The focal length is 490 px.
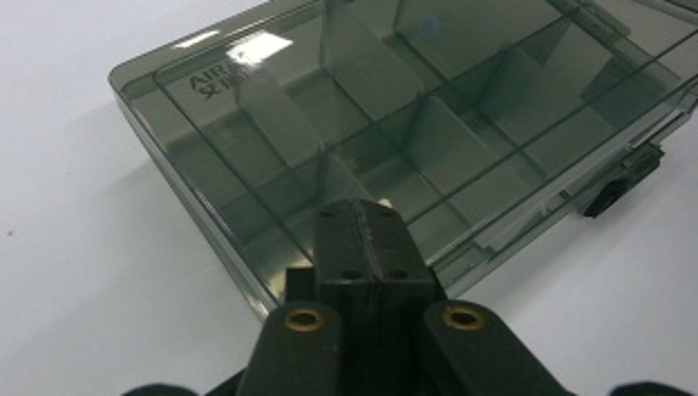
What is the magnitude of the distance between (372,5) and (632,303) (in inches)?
6.87

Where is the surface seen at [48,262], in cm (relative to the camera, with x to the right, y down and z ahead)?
(-11.9, 2.6, 18.2)

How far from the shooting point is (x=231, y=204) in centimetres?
16.2

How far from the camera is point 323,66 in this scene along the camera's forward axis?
0.793ft

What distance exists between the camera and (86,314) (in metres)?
0.175

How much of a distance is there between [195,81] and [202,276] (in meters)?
0.077

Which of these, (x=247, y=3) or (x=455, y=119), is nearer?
(x=455, y=119)

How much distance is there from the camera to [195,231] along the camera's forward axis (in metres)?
0.198

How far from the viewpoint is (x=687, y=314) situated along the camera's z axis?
0.678 feet

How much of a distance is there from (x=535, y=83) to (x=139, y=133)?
0.528ft

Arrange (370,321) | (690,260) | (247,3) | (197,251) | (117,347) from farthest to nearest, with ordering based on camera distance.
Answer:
(247,3) > (690,260) > (197,251) > (117,347) > (370,321)

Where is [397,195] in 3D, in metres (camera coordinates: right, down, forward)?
(0.021, -0.001, 0.215)

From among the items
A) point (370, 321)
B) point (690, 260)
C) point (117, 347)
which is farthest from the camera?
point (690, 260)

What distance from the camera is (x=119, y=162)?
20.9 centimetres

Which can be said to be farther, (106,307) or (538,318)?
(538,318)

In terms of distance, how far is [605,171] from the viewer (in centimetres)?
19.1

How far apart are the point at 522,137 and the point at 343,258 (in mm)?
176

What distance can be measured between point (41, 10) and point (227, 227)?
0.186m

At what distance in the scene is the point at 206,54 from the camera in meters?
0.193

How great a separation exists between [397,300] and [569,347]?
0.499 ft

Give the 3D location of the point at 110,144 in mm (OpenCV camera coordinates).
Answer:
(-108, -24, 212)

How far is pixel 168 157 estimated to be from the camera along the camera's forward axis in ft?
0.547

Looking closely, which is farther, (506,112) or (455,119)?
(506,112)
